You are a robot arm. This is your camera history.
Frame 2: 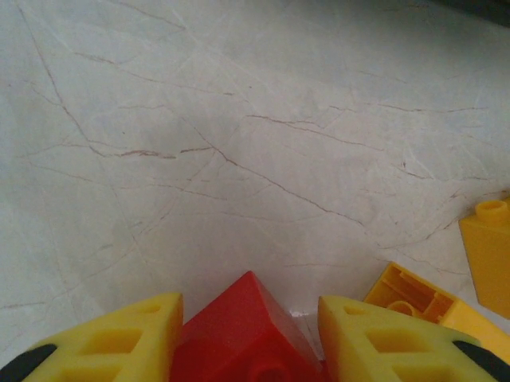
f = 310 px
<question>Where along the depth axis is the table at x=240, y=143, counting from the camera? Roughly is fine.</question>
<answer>4 in</answer>
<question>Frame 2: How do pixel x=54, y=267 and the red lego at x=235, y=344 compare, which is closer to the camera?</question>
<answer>the red lego at x=235, y=344</answer>
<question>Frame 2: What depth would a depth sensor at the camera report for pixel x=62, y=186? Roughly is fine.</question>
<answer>4 in</answer>
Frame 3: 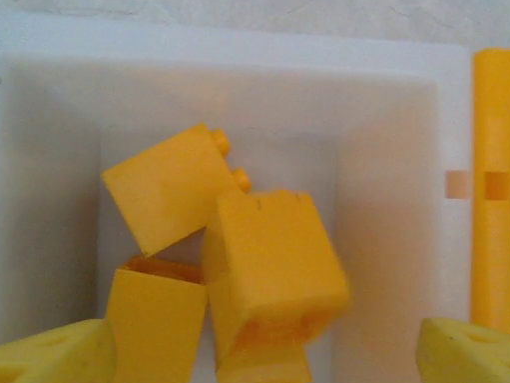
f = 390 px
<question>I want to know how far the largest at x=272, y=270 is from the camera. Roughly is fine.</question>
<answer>4 in</answer>
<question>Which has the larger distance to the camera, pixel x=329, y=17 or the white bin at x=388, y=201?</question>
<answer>pixel x=329, y=17</answer>
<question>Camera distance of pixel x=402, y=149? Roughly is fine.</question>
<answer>4 in</answer>
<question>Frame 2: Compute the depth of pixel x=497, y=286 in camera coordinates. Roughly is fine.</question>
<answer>4 in</answer>
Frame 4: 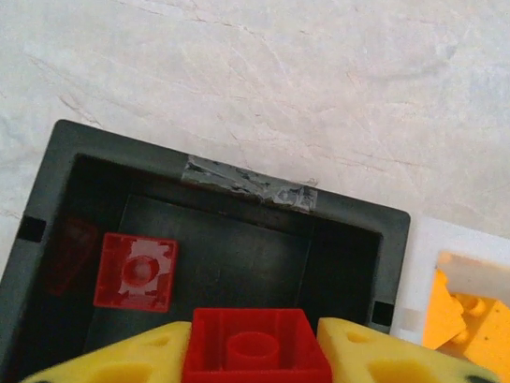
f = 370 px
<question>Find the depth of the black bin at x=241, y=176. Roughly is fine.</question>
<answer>5 in</answer>
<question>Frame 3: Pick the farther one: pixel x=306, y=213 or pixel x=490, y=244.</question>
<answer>pixel x=306, y=213</answer>
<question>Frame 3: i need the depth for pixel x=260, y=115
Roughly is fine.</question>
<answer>5 in</answer>
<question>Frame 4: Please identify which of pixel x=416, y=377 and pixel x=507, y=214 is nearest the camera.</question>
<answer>pixel x=416, y=377</answer>
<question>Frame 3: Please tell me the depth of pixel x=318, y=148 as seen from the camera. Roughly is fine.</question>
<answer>7 in</answer>
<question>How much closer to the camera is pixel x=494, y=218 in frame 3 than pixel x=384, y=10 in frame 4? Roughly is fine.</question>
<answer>5 in</answer>
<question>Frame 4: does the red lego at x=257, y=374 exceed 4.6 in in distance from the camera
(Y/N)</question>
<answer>N</answer>
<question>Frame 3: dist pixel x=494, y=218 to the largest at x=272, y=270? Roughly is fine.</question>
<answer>2 in</answer>
